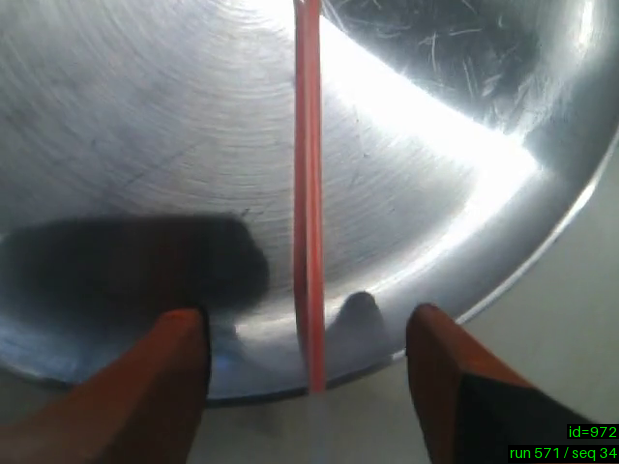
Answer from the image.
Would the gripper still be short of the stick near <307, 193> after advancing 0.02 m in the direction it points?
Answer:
Yes.
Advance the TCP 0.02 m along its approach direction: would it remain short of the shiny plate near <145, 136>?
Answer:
Yes.
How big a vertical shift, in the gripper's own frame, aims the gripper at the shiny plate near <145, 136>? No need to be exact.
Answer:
Up by 0.04 m.
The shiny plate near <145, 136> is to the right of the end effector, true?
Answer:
No.
